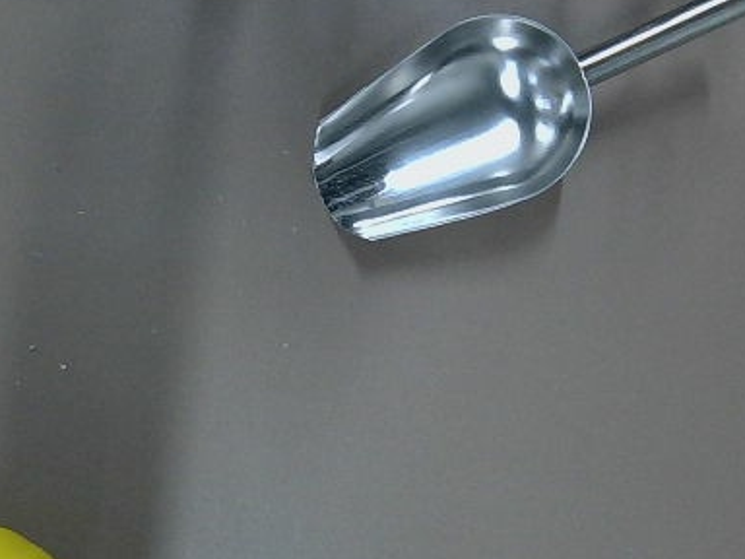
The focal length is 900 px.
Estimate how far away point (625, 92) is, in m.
0.509
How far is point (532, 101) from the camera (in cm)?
47.6
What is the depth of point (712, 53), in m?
0.514
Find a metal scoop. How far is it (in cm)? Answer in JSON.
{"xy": [476, 123], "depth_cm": 47.8}
